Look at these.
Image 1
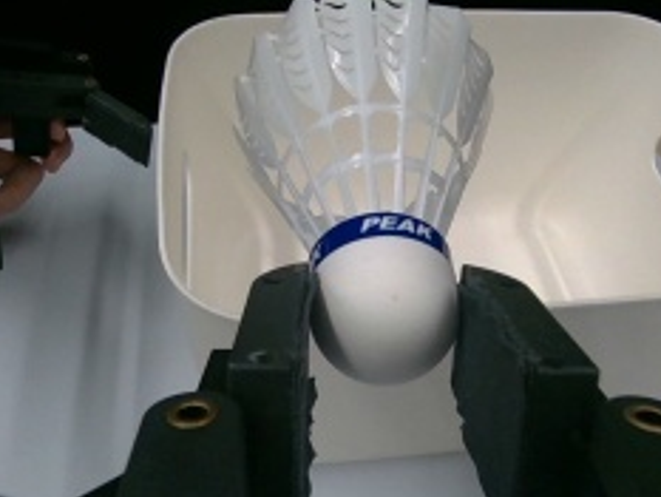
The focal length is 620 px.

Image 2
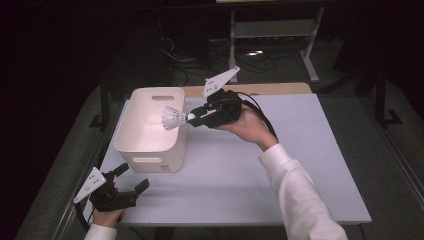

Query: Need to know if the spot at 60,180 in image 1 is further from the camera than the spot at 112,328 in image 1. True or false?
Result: True.
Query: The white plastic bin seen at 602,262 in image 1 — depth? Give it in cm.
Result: 38.0 centimetres.
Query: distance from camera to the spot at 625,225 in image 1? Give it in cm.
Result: 36.4 centimetres.
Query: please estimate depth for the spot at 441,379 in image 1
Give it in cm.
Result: 24.0 centimetres.
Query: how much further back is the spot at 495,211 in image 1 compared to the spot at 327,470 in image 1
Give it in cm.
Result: 10.9 centimetres.
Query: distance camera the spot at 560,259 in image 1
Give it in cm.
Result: 40.2 centimetres.
